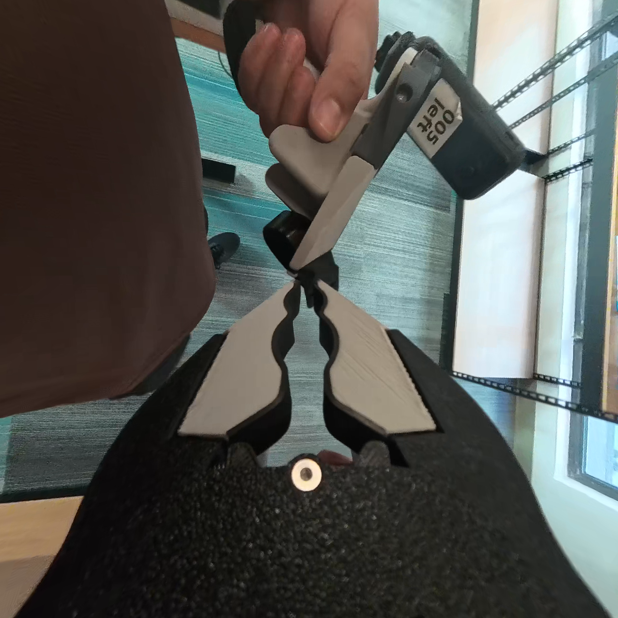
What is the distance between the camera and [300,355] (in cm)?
121.6

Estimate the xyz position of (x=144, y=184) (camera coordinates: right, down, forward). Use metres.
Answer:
(-0.095, -0.072, 0.149)

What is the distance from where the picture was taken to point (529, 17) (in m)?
1.527

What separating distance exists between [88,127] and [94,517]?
0.449ft

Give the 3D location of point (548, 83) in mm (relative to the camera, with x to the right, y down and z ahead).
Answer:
(1466, -1377, 1584)

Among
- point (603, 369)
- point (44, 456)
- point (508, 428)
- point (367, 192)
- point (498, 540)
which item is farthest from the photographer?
point (508, 428)

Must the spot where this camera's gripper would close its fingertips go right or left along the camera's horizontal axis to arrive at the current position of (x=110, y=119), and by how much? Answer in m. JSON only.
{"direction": "left", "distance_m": 0.087}

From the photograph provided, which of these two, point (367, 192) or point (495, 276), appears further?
point (495, 276)

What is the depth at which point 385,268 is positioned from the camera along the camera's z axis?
53.08 inches

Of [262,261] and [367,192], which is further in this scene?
[367,192]

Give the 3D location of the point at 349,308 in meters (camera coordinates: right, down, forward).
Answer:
(0.017, 0.000, 0.111)

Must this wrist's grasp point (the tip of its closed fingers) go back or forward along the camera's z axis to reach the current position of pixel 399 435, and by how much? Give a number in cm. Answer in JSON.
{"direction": "back", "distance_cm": 9.0}

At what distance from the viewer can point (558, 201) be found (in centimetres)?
151.3

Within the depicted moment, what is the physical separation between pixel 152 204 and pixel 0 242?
0.083m

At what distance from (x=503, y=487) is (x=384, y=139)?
143mm

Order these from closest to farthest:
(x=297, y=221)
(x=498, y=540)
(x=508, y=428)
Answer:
(x=498, y=540), (x=297, y=221), (x=508, y=428)

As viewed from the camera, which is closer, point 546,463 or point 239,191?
point 239,191

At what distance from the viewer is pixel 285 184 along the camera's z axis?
0.162m

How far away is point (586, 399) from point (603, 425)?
83.2cm

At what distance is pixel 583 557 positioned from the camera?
128.0cm

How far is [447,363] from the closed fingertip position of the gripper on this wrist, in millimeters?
1484

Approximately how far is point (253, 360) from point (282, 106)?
0.517ft

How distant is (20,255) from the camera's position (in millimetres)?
100

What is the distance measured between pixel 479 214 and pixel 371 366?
170.4 centimetres

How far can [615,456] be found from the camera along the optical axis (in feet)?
4.256

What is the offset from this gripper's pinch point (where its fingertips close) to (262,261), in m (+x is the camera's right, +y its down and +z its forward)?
(-0.210, -0.201, 1.012)

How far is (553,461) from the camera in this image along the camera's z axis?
4.689ft
